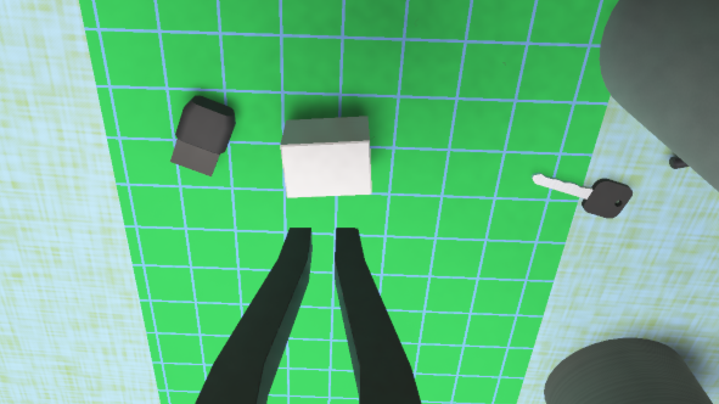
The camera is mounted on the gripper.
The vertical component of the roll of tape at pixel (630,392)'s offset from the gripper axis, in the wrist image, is 152 mm down.
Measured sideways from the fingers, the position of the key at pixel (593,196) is 137 mm right.
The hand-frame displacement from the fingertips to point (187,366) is 98 mm left, 185 mm down and 95 mm forward.
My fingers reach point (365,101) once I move 16 mm right, 10 mm up and 96 mm forward.
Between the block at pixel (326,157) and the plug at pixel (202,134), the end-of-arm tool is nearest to the block.
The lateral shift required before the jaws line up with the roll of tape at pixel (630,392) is 172 mm right.
